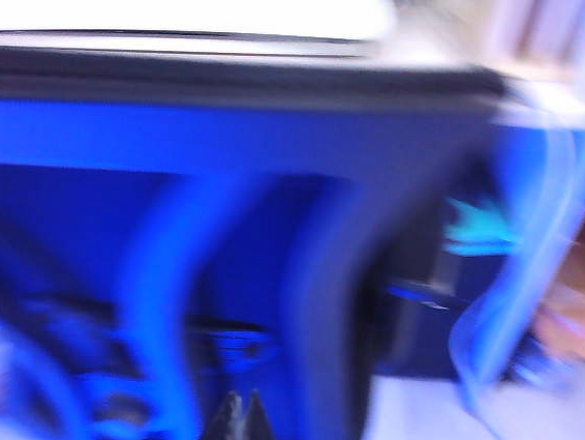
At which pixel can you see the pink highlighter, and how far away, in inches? The camera can't see the pink highlighter from here.
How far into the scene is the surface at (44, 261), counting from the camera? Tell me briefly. Measured from the camera, the surface at (44, 261) is 16.5 inches away.
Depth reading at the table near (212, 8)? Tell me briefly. The depth of the table near (212, 8) is 31.2 inches.
